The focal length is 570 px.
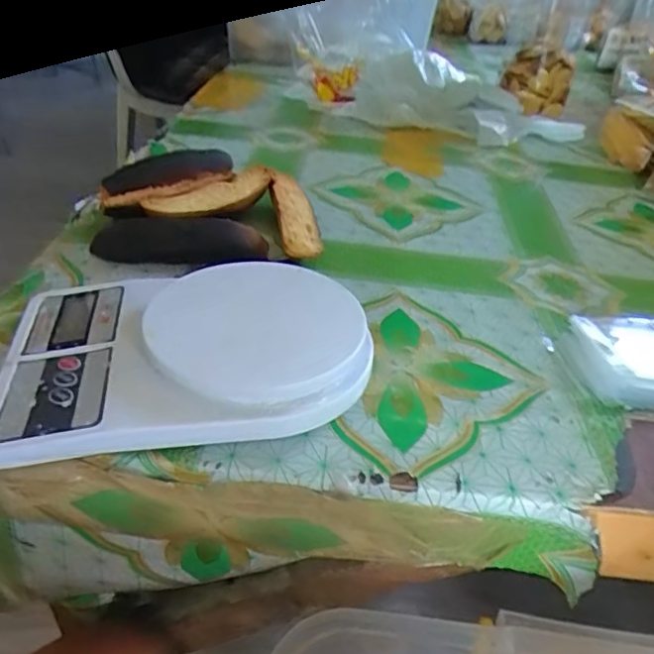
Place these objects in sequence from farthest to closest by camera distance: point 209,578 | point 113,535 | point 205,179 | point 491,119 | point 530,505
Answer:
point 491,119, point 205,179, point 209,578, point 113,535, point 530,505

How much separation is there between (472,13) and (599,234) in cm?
131.3

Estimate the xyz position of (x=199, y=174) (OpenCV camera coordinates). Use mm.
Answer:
(-127, -152, 570)

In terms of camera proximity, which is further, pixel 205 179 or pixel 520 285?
pixel 205 179

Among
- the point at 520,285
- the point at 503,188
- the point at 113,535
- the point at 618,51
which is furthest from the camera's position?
the point at 618,51

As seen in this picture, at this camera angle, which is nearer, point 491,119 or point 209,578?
point 209,578

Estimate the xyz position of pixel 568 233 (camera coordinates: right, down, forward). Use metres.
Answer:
(0.257, -0.100, 0.608)

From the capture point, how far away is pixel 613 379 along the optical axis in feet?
1.226

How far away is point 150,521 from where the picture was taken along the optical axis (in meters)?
0.329

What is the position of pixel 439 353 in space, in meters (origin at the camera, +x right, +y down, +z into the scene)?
(0.081, 0.019, 0.411)

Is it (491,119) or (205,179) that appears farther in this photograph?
(491,119)

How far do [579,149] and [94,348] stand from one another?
0.762 m

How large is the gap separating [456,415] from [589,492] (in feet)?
0.277

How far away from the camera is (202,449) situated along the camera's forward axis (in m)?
0.317

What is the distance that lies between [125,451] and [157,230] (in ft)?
0.837

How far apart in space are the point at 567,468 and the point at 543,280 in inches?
9.21

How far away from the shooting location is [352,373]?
1.115 feet

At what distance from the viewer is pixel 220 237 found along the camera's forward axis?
0.509m

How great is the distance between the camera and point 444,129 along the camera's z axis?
0.829 metres

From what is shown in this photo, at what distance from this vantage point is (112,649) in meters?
0.416

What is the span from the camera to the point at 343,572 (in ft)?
1.307

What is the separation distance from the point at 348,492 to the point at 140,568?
15.1 cm

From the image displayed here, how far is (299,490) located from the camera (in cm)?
31.4
